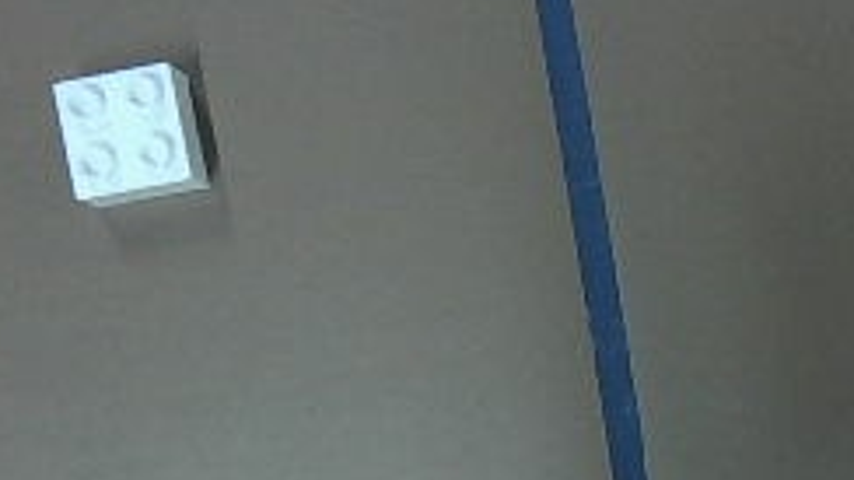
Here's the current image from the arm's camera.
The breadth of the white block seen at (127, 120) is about 3 cm.
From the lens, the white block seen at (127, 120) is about 43 cm away.
